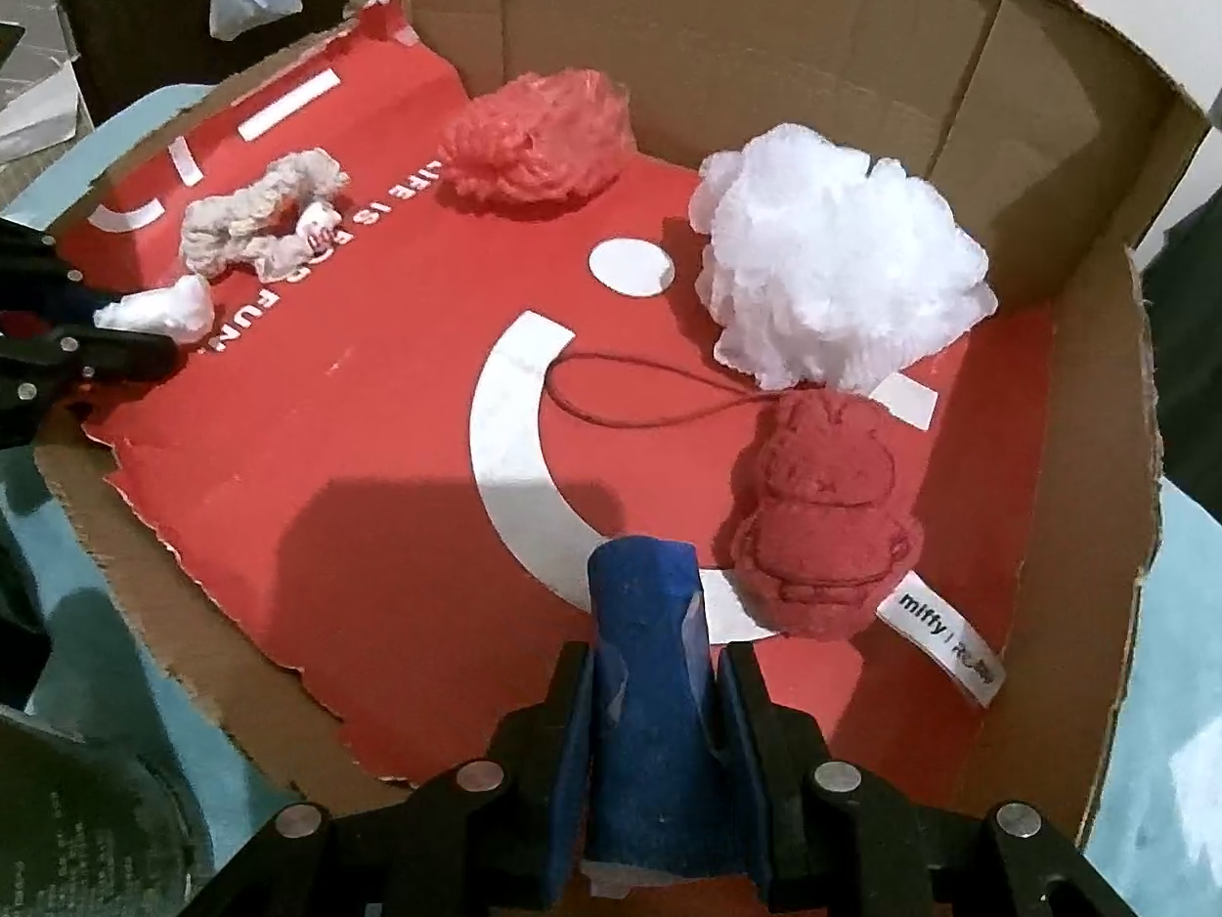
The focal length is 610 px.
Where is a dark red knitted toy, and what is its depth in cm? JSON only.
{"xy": [829, 539], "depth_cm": 13.2}
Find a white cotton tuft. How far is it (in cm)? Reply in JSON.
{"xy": [840, 269], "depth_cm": 14.8}
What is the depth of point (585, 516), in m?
0.161
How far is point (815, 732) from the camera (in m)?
0.088
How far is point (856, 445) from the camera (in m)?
0.143
